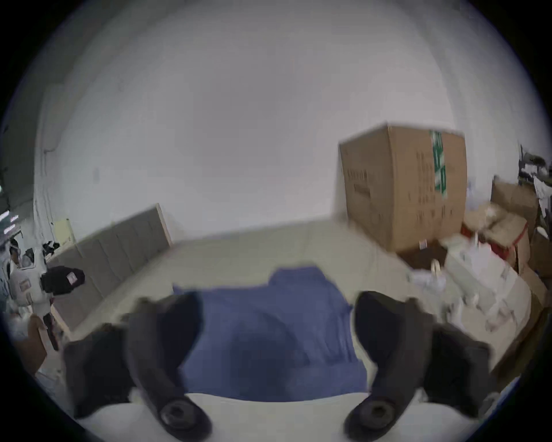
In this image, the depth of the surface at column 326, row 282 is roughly 50.6 centimeters.
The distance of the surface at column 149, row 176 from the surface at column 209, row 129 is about 71.0 centimeters.
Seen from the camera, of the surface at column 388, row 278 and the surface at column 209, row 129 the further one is the surface at column 209, row 129.
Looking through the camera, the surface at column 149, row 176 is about 114.3 centimeters away.
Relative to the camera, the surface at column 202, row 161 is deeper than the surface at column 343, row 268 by 52.1 centimeters.
